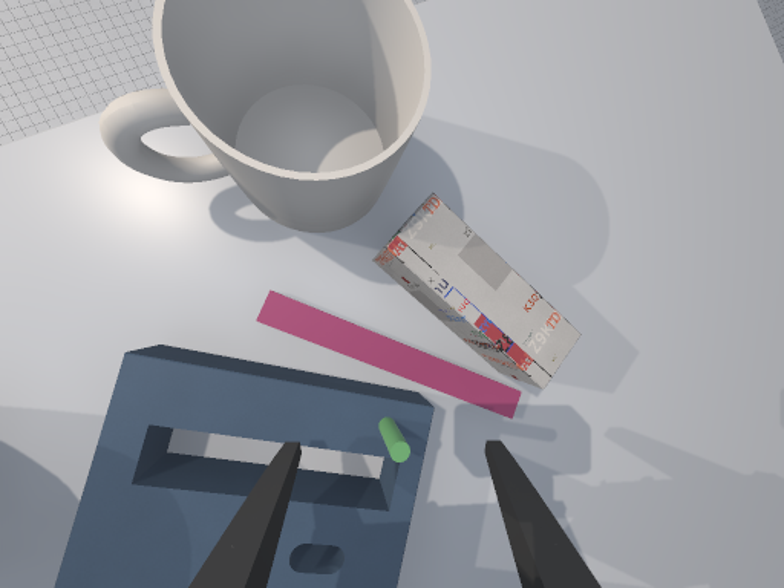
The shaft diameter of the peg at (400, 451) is 0.3 inches.
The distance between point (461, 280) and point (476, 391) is 2.8 inches.
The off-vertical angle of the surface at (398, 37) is 0 deg.
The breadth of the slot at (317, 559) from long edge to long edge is 0.5 inches.
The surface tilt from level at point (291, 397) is 0 deg.
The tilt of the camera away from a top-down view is 12 deg.
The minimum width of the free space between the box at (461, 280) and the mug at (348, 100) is 0.7 inches.
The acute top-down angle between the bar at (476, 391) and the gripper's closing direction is 23 deg.
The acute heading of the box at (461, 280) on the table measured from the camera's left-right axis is 40 deg.
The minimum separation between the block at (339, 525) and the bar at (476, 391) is 0.2 inches.
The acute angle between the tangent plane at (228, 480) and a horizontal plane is 90 deg.
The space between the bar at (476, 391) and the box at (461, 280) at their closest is 0.2 inches.
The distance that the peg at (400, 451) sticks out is 1.0 inches.
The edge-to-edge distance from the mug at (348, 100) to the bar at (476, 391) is 1.3 inches.
